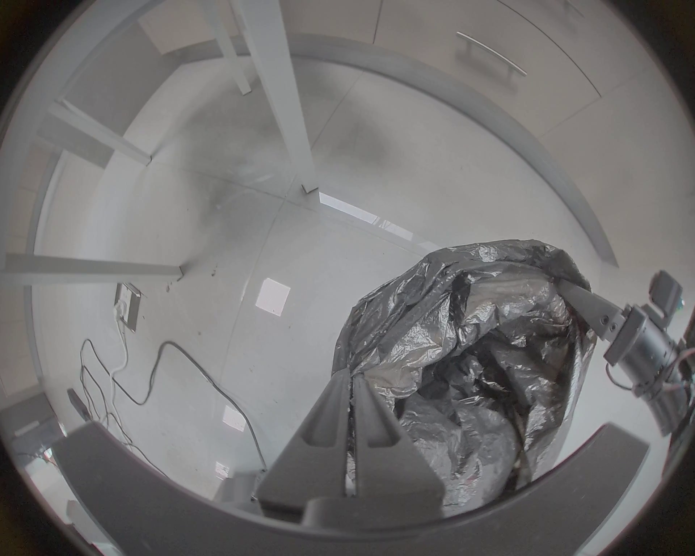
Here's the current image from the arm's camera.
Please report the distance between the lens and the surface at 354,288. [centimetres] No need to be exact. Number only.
34
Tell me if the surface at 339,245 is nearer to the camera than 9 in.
No.
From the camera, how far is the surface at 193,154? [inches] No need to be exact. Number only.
13
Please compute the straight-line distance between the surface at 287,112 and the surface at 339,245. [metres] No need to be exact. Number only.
0.23
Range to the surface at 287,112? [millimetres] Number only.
151
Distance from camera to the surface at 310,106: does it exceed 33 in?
No.
